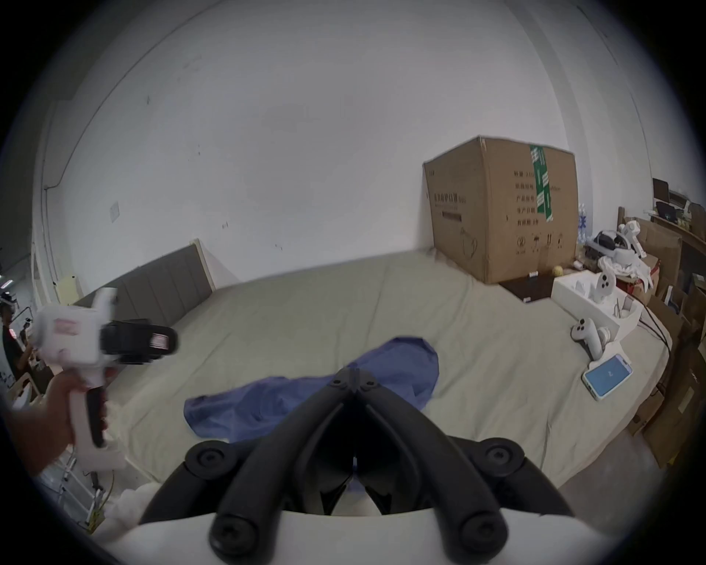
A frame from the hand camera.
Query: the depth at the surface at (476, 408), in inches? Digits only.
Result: 10.5
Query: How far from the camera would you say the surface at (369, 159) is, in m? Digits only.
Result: 1.033
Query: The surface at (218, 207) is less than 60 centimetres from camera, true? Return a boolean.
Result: false
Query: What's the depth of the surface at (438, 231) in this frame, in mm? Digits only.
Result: 1059
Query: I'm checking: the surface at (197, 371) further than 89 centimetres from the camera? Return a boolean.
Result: false
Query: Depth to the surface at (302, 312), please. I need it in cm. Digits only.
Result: 70.7
